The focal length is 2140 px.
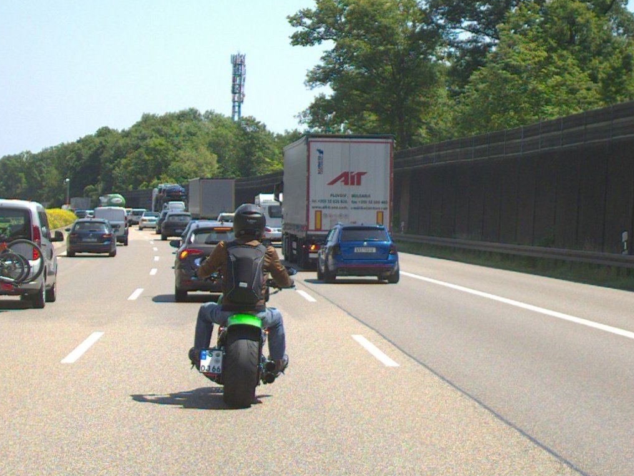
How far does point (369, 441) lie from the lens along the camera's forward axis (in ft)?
48.1

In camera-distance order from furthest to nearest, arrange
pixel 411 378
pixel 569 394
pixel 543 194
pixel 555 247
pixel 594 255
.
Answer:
pixel 543 194
pixel 555 247
pixel 594 255
pixel 411 378
pixel 569 394

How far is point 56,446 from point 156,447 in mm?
666

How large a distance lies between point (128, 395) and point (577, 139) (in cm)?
5437

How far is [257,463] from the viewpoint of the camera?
13.4 meters

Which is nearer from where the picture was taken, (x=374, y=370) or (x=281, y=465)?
(x=281, y=465)

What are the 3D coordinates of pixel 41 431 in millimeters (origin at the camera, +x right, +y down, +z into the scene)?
(-1941, 1356, 15043)

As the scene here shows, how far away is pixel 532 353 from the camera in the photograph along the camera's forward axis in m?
24.6

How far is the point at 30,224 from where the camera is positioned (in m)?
34.7

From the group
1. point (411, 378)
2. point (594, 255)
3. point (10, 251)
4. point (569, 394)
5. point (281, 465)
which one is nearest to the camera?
point (281, 465)

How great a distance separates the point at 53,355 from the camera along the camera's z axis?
23.4m

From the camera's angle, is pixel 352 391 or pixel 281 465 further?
pixel 352 391

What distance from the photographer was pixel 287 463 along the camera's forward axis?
13411 millimetres

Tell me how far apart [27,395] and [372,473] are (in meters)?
6.01

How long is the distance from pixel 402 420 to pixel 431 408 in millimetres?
1101

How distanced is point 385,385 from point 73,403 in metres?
3.33

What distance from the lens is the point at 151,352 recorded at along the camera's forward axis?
78.4 feet

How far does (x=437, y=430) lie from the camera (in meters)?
15.6

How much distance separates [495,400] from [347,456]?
181 inches

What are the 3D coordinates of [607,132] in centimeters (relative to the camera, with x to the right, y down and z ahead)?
(901, -325, 6659)

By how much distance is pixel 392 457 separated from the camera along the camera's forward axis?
13.8 meters

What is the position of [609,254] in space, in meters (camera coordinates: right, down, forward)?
(7.89, 0.44, 57.82)
